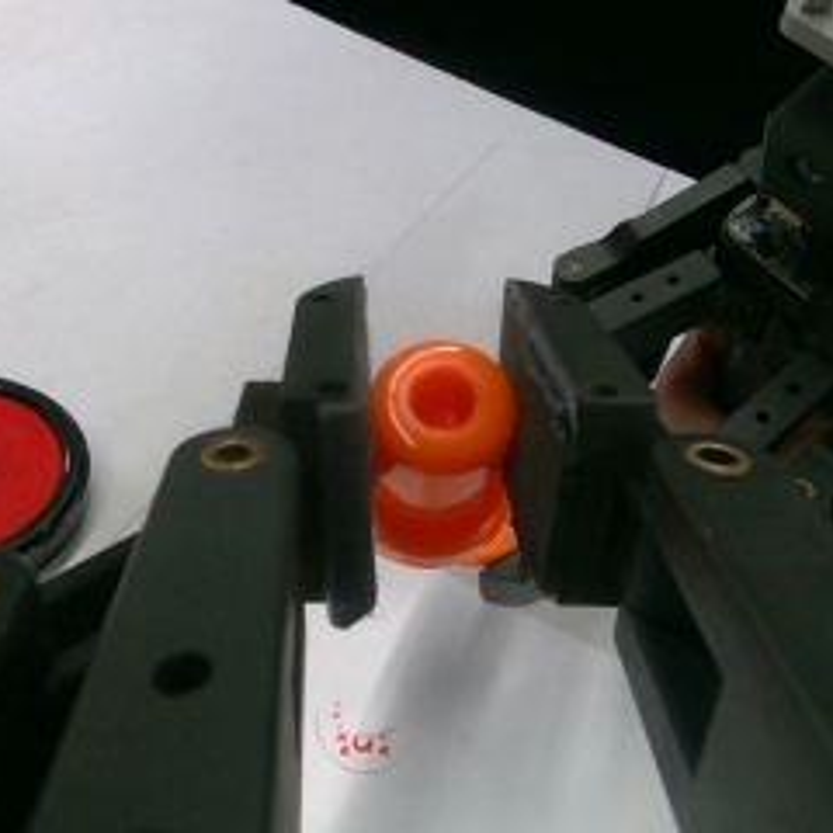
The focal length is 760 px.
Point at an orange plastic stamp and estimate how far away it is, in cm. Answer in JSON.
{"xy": [439, 390], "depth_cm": 10.0}
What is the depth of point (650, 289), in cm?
18.0
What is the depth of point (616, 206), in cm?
41.3
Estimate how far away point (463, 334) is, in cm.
30.4
